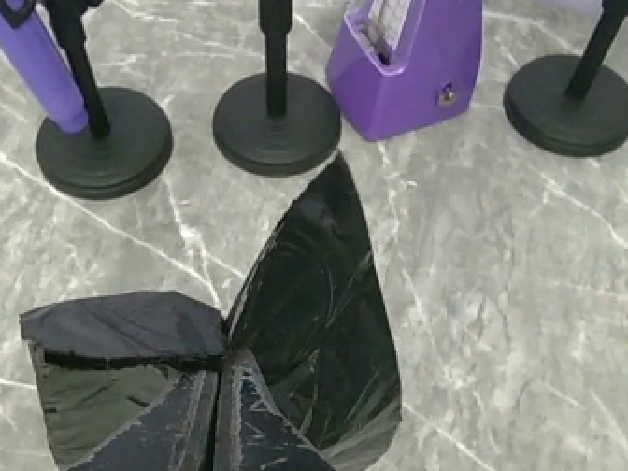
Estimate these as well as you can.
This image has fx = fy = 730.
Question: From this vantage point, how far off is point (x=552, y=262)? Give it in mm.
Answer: 574

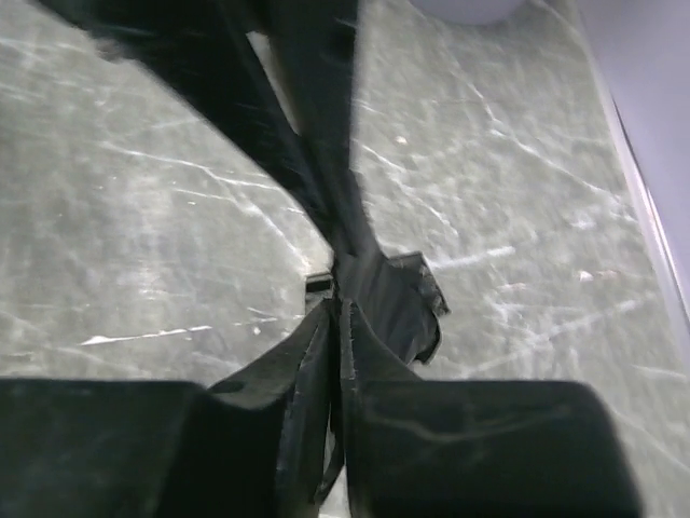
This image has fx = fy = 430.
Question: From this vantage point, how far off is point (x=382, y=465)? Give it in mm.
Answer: 30

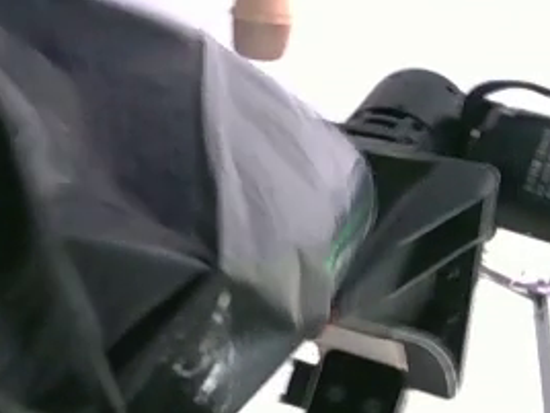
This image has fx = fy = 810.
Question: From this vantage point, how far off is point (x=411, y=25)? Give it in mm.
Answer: 853

